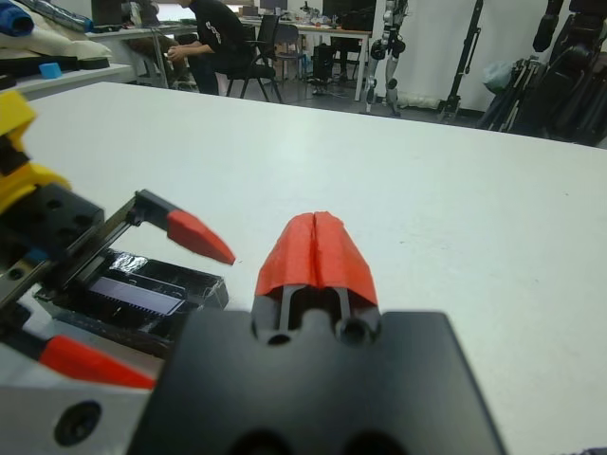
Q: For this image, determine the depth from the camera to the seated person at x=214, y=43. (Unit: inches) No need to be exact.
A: 98 inches
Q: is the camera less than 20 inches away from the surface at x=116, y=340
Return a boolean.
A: True
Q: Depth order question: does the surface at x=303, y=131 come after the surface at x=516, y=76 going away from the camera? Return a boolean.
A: False
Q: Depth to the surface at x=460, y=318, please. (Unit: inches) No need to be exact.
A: 8 inches
